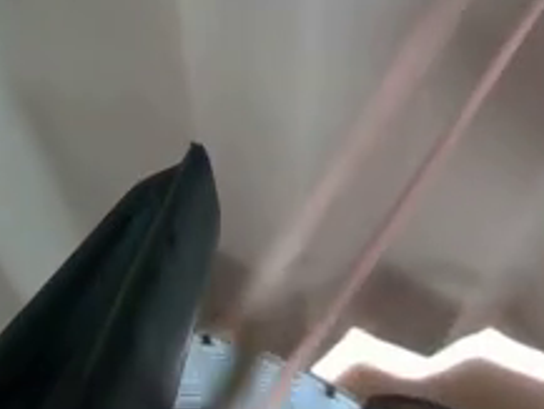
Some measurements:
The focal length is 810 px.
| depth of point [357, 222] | 708 mm |
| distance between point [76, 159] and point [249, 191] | 129 mm |
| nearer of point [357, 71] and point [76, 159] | point [357, 71] |
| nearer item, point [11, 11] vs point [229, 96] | point [11, 11] |
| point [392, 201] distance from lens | 687 mm |
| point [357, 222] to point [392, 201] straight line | 39 mm |
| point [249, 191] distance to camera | 664 mm |
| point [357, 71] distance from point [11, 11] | 198 mm |
